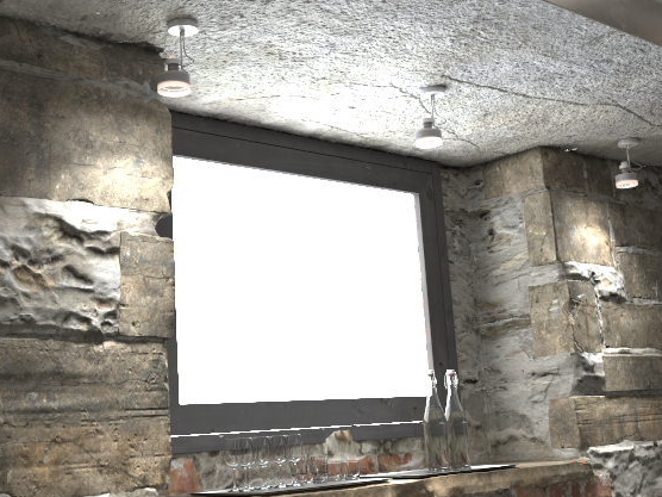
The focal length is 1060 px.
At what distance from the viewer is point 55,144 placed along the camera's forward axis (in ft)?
7.65

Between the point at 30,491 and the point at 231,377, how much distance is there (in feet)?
3.16

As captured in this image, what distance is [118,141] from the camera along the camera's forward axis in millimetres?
2450

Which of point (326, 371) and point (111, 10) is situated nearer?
point (111, 10)

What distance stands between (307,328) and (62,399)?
1.17 m

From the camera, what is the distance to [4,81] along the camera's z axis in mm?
2269

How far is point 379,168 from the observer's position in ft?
11.8

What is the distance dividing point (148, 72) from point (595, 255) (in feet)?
6.28

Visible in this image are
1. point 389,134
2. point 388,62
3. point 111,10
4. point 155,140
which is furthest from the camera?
point 389,134

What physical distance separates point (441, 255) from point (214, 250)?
99cm

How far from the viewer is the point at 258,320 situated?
3162 mm

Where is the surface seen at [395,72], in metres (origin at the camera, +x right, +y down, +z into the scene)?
(0.18, -0.48, 2.84)

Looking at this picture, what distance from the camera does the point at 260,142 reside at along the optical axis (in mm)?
3249

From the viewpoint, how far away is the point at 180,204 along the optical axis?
3.03 m

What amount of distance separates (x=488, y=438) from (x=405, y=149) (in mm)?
1063

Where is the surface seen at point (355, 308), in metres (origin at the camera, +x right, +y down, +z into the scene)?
(0.08, 0.19, 3.45)

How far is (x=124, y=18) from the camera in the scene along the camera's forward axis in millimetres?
2358

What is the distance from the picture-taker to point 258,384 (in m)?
3.12

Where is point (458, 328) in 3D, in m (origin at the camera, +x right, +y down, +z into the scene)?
(0.45, 0.28, 3.76)

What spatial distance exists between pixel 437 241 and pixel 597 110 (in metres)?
0.75

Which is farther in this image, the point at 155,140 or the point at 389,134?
the point at 389,134

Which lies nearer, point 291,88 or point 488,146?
point 291,88

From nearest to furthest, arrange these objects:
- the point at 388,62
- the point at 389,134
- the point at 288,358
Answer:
the point at 388,62
the point at 288,358
the point at 389,134
